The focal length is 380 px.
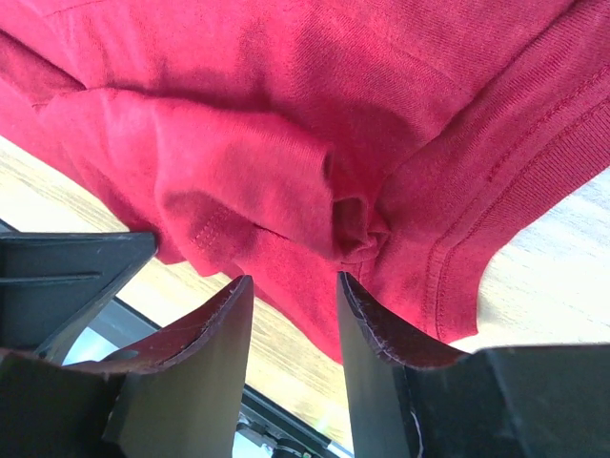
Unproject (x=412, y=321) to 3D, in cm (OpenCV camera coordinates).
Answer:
(5.6, 4.8, 20.2)

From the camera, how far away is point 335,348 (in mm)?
224

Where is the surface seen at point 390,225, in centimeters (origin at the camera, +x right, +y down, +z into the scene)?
(3.7, -0.3, 16.6)

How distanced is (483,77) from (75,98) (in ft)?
0.62

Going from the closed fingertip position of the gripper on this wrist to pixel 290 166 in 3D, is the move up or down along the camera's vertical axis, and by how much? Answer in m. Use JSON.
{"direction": "up", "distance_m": 0.043}

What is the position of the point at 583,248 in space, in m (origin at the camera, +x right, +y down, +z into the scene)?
(0.105, 0.006, 0.142)

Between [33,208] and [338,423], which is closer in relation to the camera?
[338,423]

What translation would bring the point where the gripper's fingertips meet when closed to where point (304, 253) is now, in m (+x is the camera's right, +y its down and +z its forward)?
(0.004, -0.008, 0.048)

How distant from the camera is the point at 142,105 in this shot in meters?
0.17

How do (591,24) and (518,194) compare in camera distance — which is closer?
(591,24)

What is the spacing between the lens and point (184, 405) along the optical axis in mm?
66

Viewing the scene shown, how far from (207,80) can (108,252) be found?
0.367 ft

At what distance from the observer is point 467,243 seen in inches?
6.23

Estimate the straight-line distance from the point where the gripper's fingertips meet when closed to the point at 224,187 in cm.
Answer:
4.6

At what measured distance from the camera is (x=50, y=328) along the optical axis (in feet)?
0.63

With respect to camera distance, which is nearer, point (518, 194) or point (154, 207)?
point (518, 194)

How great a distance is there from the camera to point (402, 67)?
0.12 m

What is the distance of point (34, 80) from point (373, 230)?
0.654 ft

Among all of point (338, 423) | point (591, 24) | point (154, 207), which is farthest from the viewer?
point (338, 423)

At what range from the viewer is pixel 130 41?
173 millimetres

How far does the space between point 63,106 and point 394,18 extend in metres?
0.17

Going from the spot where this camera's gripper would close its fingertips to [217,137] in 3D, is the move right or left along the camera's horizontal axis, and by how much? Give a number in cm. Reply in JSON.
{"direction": "left", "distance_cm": 2.9}

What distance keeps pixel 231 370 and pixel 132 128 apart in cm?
13.1

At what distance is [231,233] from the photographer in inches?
7.36

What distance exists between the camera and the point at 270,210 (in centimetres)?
15.0

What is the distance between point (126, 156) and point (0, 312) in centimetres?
10.0

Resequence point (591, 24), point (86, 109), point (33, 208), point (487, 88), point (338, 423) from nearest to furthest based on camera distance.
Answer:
point (591, 24), point (487, 88), point (86, 109), point (338, 423), point (33, 208)
